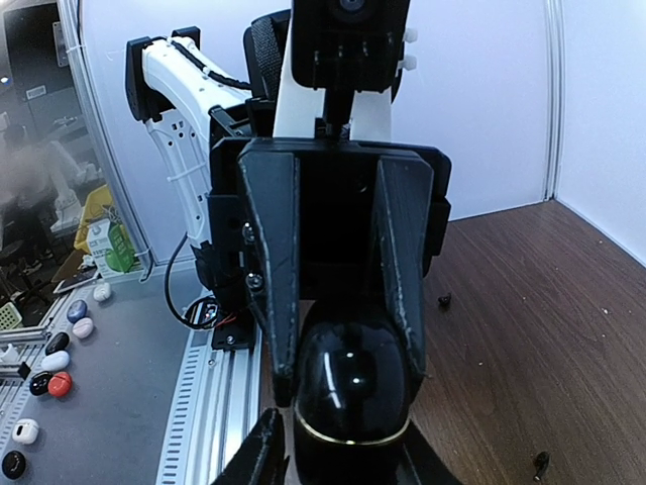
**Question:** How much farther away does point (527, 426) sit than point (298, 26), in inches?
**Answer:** 8 inches

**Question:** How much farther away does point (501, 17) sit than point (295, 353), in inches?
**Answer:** 19 inches

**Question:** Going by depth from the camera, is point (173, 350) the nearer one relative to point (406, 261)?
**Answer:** No

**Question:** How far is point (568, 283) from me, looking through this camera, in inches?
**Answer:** 19 inches

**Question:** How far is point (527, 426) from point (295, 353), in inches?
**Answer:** 15 inches

